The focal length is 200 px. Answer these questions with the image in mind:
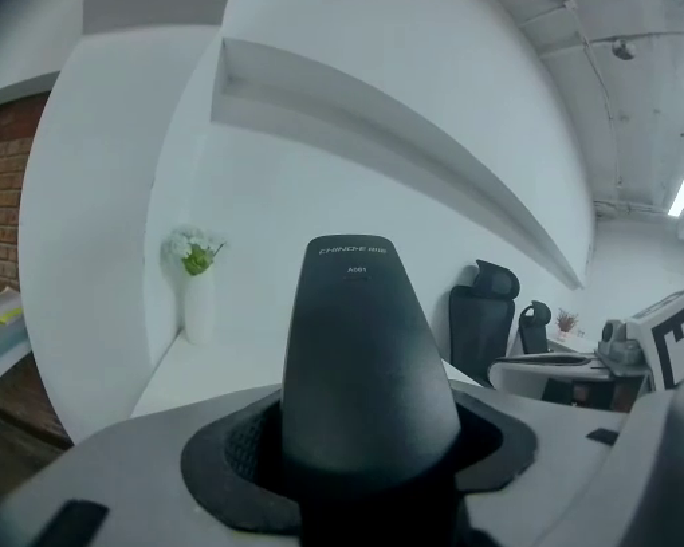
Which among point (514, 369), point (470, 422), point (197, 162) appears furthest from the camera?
point (197, 162)

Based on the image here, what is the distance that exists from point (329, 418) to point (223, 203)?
0.573m

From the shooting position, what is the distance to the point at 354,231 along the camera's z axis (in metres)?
0.637

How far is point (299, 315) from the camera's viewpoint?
91 mm

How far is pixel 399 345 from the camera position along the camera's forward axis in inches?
3.03

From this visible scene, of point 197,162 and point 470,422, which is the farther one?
point 197,162

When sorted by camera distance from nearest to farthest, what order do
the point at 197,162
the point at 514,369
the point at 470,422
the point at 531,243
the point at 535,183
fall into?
the point at 470,422
the point at 514,369
the point at 197,162
the point at 535,183
the point at 531,243

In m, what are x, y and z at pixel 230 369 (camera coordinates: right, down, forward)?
(-0.249, 0.206, 0.393)

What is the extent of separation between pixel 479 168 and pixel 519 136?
40.4 cm

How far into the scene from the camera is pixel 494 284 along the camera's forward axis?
823 millimetres

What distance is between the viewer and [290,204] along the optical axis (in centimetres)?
55.0

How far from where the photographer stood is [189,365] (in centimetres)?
36.2

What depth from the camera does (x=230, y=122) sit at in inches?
17.53

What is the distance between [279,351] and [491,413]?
53.2 cm

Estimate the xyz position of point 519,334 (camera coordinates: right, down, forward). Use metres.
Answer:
(1.125, 0.386, 0.974)

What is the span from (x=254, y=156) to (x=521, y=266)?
5.434 feet

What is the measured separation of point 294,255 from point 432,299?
2.001 feet

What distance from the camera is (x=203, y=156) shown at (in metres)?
0.439

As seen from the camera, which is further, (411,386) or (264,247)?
(264,247)

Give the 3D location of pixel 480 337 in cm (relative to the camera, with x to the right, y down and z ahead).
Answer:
(66.6, 30.8, 81.6)

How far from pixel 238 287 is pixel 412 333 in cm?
55.1

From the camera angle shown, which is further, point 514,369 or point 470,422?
point 514,369

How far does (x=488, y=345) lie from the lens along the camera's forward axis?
0.830 metres
